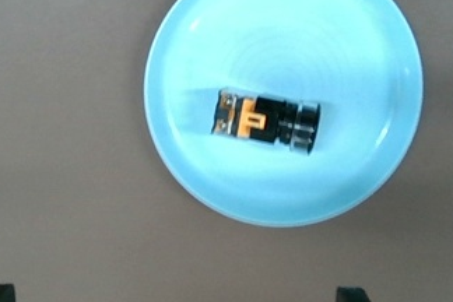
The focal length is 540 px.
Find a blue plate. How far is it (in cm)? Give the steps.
Position in the image: (294, 25)
Edge pixels: (144, 88), (421, 88)
Apparent size = 421 − 144 = 277 px
Actual size ≈ 18.6 cm
Depth = focal length × actual size ÷ apparent size = 540 × 18.6 ÷ 277 = 36.3 cm
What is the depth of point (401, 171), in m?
0.389
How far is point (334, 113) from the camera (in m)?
0.378
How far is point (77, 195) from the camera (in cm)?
39.6
